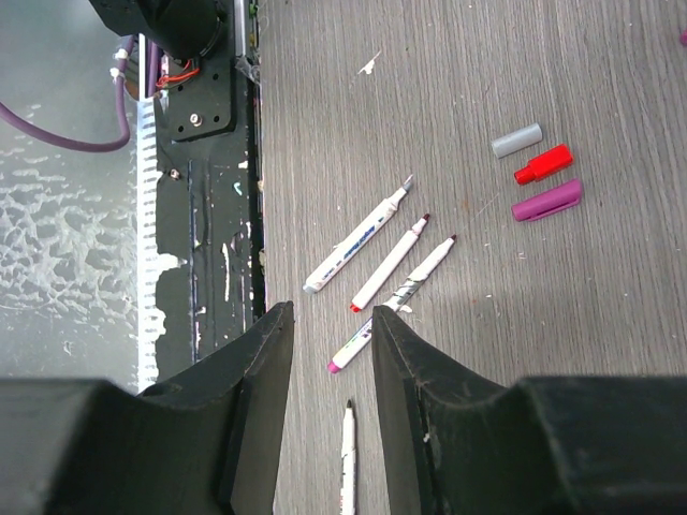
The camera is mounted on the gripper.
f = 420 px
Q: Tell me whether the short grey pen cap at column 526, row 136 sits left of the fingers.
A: no
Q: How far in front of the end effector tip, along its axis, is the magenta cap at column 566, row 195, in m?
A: 0.116 m
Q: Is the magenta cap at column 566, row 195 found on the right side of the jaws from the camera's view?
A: yes
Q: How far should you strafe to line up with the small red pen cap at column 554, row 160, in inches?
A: 5.4 in right
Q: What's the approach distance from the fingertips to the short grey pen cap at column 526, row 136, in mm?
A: 158 mm
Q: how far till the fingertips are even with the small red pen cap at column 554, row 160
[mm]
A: 136 mm
